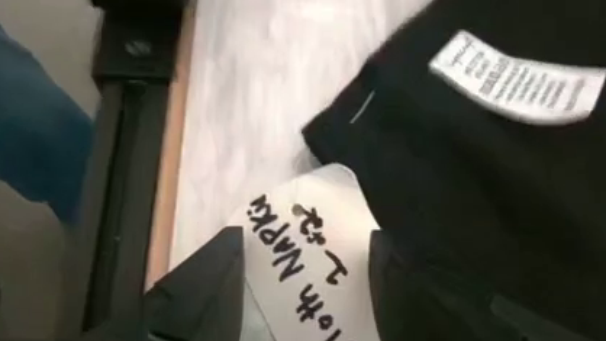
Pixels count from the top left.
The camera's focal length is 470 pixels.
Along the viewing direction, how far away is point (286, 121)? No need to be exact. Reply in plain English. Looking through the camera, point (286, 121) is about 145 mm away.
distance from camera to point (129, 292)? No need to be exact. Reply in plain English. Point (129, 292) sits 112 mm from the camera.
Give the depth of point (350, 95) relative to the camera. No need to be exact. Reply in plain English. The camera is separated from point (350, 95) by 151 mm.
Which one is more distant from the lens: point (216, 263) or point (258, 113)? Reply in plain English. Between point (258, 113) and point (216, 263), the one that lies farther from the camera is point (258, 113).
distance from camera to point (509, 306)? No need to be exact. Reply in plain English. The estimated depth of point (509, 306) from the camera is 72 mm.
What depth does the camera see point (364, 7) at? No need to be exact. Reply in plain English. From the lens, point (364, 7) is about 167 mm away.
